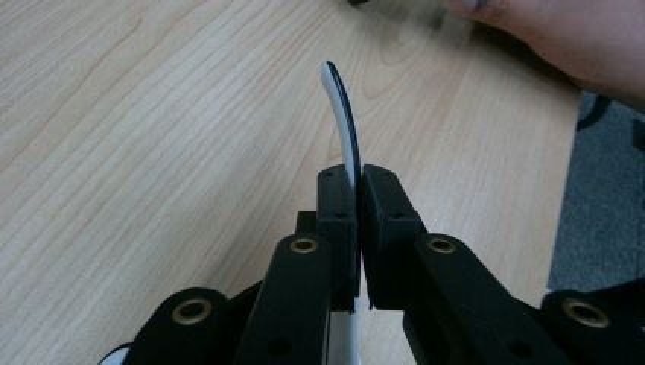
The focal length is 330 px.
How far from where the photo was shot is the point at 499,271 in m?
0.166

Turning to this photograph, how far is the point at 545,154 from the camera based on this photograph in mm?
200

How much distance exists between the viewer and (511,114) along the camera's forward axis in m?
0.208

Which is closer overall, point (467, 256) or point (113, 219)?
point (467, 256)

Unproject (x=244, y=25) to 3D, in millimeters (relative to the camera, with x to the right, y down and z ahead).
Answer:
(-47, -94, 195)

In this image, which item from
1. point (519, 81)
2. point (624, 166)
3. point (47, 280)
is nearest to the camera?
point (47, 280)

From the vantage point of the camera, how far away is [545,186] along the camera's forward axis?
0.191 m

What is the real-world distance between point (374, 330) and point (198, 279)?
3.12 inches

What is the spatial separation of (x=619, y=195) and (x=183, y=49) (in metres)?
1.160

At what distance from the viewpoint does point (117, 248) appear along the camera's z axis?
0.450 ft

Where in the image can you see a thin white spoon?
[344,130]

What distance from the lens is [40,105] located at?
0.505 feet

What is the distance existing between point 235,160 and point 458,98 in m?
0.141

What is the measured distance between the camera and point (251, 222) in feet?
0.498

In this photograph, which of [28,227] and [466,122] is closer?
[28,227]

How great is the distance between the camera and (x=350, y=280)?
8.3 centimetres

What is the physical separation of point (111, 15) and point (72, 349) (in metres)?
0.166

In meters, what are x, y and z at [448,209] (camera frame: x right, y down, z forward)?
(0.066, 0.014, 0.174)
